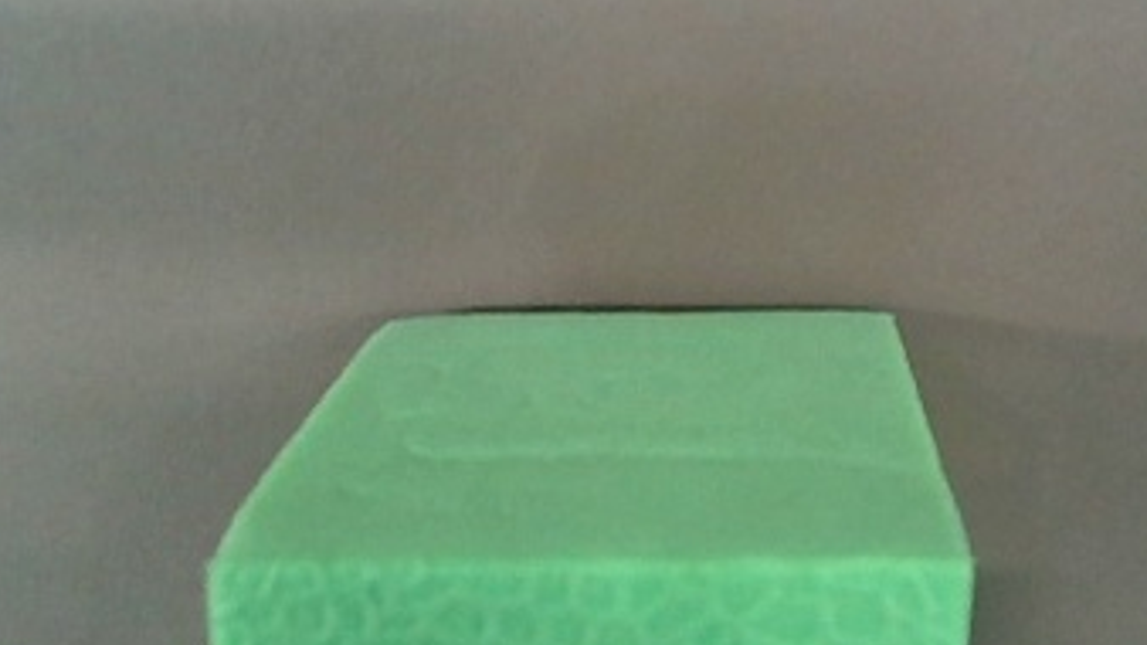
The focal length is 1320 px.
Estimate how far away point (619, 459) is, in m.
0.119
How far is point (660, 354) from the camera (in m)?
0.145
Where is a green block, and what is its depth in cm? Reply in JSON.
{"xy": [632, 558], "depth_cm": 10.2}
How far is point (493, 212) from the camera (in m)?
0.156
